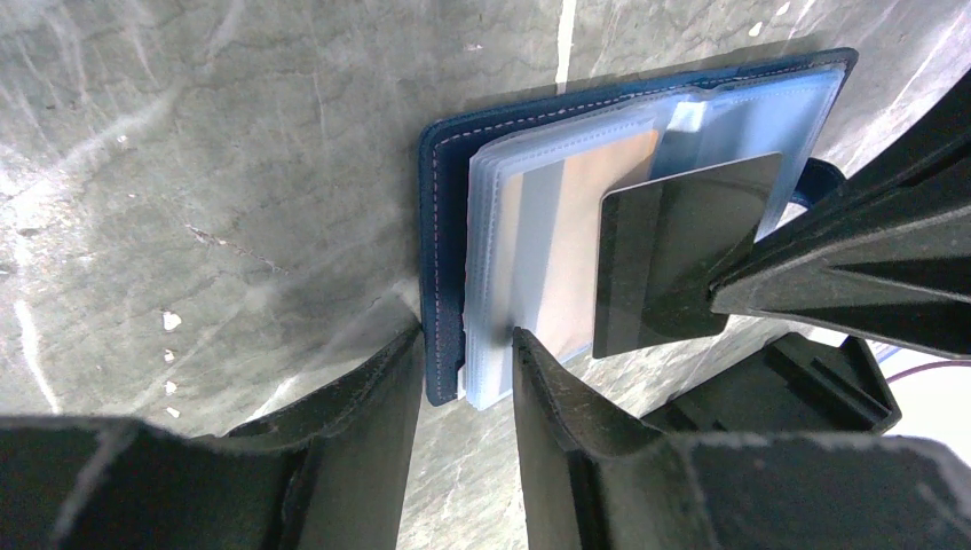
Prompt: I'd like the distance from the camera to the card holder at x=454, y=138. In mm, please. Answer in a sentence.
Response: In this image, the depth of the card holder at x=454, y=138 is roughly 111 millimeters.

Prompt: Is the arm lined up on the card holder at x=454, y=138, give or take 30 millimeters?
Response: No

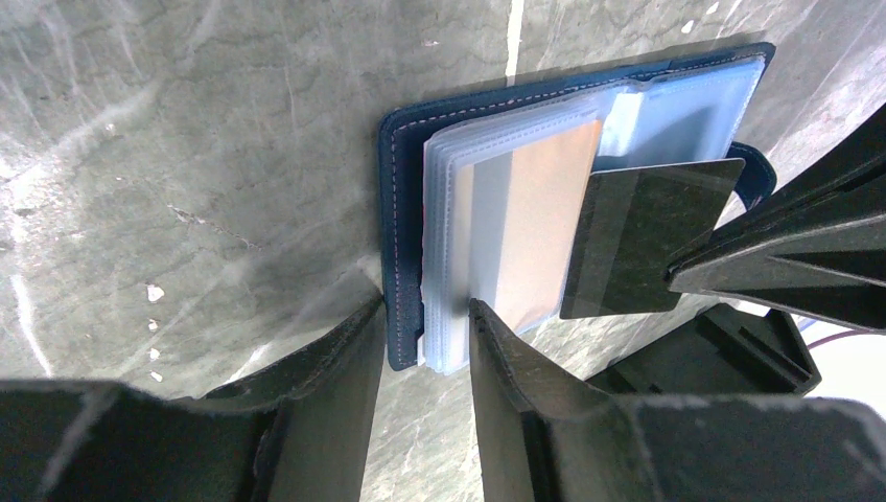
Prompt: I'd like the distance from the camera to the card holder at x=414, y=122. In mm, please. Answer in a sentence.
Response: In this image, the depth of the card holder at x=414, y=122 is roughly 112 millimeters.

